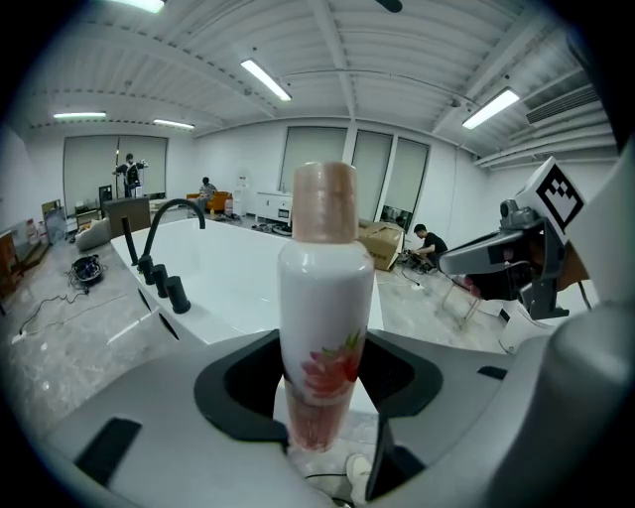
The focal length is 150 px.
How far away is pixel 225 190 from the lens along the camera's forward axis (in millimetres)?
4050

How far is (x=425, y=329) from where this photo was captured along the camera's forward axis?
1.17 metres

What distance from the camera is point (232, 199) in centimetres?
385.2

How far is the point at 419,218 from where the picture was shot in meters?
2.97

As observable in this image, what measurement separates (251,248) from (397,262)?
2.53 metres

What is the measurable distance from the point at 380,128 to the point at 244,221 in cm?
385.3

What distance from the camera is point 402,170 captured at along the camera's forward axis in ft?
9.23

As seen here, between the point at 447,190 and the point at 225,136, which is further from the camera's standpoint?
the point at 225,136

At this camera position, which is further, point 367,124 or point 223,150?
point 223,150

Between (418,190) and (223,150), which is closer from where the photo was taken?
(418,190)

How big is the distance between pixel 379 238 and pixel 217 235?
1.91 metres

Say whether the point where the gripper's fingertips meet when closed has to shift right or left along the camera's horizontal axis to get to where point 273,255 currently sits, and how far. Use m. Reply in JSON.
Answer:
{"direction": "left", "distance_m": 0.298}

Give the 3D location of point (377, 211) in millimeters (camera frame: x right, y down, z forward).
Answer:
(1375, -1011, 3285)

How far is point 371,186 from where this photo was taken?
124.36 inches

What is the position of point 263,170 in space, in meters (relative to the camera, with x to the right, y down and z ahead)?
(-1.468, -2.278, 3.564)

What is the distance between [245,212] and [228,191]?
943 millimetres

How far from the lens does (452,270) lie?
0.15 meters

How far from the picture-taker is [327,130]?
2.94m

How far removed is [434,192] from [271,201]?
12.171 feet

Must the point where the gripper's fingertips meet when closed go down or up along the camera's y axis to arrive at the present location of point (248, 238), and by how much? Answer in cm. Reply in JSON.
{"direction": "up", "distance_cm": 16.6}

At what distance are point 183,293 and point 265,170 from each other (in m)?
4.18

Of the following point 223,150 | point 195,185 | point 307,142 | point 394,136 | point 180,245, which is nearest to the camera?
point 180,245

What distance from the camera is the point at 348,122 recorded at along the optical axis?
2685 mm

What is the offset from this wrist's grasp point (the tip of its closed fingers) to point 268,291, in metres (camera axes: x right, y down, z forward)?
(-0.351, 0.195, 0.877)

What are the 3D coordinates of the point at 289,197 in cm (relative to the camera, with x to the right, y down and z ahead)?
(-65.3, -128.4, 320.1)

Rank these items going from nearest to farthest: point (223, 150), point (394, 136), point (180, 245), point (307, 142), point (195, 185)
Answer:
1. point (180, 245)
2. point (394, 136)
3. point (307, 142)
4. point (223, 150)
5. point (195, 185)

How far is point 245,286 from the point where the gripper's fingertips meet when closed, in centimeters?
107.2
